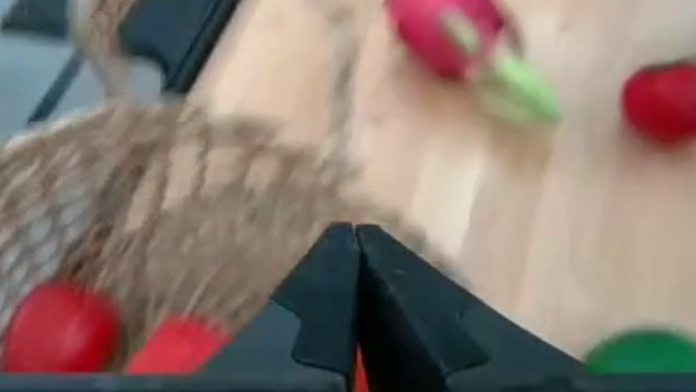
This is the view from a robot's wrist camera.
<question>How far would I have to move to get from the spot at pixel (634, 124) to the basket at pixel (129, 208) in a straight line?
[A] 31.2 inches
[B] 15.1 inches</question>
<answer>[B]</answer>
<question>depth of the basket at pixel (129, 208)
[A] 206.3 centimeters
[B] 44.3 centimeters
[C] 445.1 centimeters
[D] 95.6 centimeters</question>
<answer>[B]</answer>
